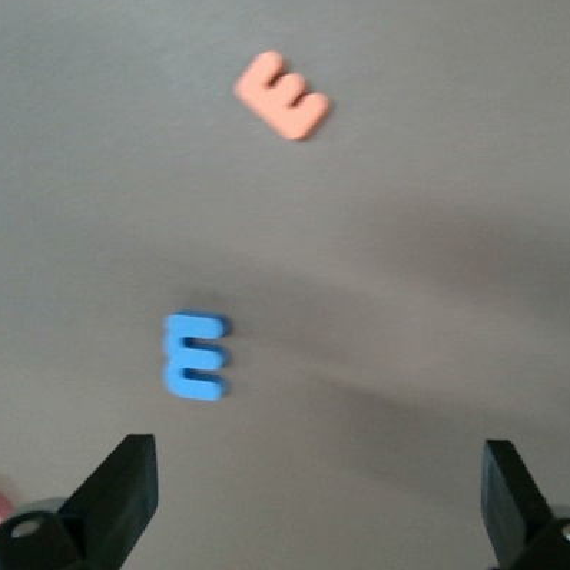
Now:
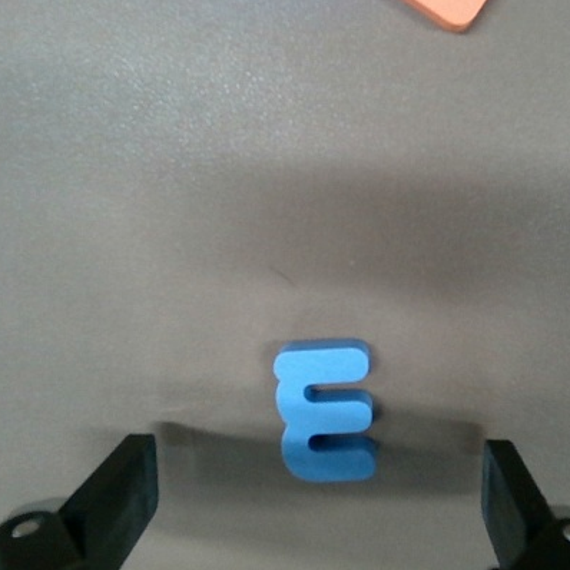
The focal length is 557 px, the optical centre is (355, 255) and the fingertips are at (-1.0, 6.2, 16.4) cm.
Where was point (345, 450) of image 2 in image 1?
[202, 380]
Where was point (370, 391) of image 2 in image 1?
[223, 345]
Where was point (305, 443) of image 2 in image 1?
[178, 372]
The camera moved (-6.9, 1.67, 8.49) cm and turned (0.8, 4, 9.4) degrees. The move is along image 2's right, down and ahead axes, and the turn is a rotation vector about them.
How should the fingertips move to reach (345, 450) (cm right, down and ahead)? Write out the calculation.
Same point in image 1: (202, 380)
Lens distortion: small
Corrected for the turn = (202, 380) rotated by (-0.8, -4, -9.4) degrees = (183, 418)
Disparity in x = 183 - 345 = -162 px
Pixels from centre = 183 - 355 = -172 px
Depth = (focal length · move right - pixels from centre · move ahead) / disparity = (557 · (-6.9) - (-172) · 8.49) / (-162) = (-3843.3 - (-1460.28)) / (-162) = -2383.02 / (-162) = 14.7 cm
Right of the camera = (x - centre x) · depth / focal length = (345 - 355) · 14.7 / 557 = -0.3 cm
Down from the camera = (y - centre y) · depth / focal length = (450 - 255) · 14.7 / 557 = 5.1 cm
From the fingertips = (right, down, depth) - fingertips = (-0.3, 5.1, 14.7) - (-1.0, 6.2, 16.4) = (0.7, -1.1, -1.7) cm
Between the fingers? maybe
